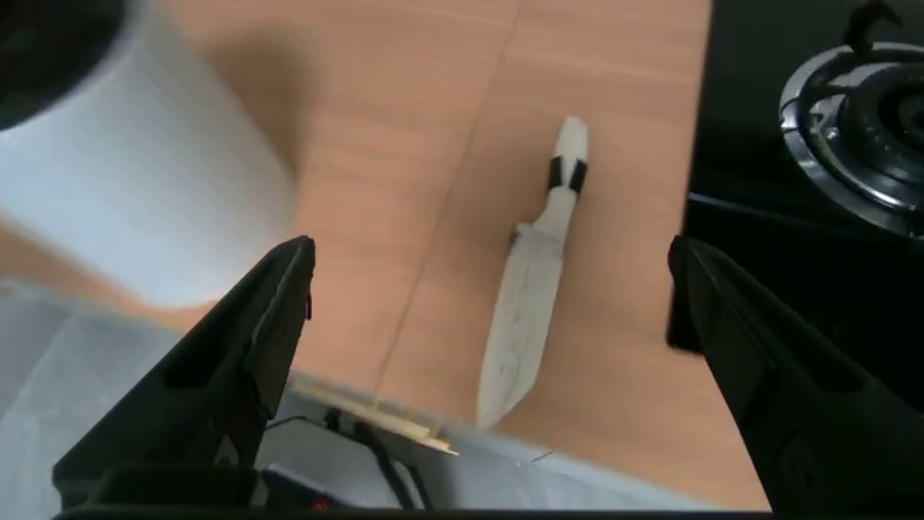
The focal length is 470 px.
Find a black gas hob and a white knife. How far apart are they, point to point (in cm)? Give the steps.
Black gas hob: at (806, 195), depth ≈ 38.0 cm
White knife: at (524, 304), depth ≈ 34.2 cm
Difference in the image plane ≈ 25.0 cm
Depth difference = 38.0 - 34.2 = 3.8 cm
Total distance = sqrt(difference in the image plane^2 + depth difference^2) = sqrt(25.0^2 + 3.8^2) = 25.3 cm
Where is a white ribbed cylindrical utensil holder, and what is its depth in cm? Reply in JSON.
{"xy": [146, 179], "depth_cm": 26.1}
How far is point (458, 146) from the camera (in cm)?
41.5
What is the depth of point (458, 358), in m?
0.34
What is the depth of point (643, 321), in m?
0.35
